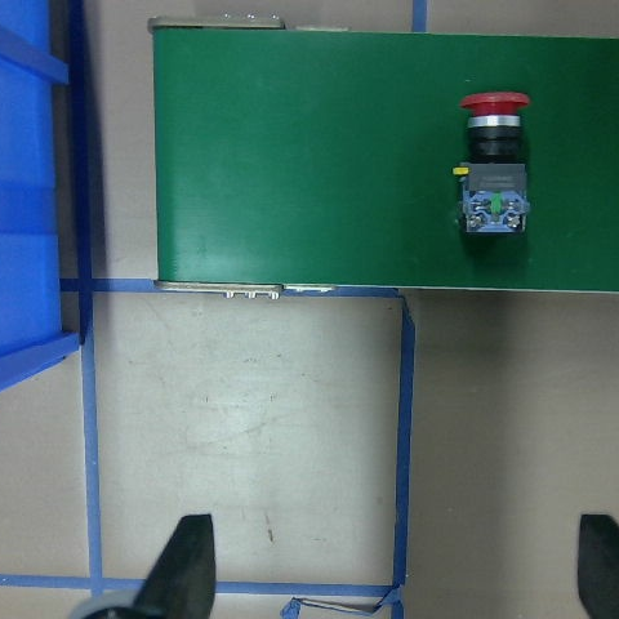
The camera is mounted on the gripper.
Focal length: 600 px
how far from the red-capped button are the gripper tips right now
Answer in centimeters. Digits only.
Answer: 26.6
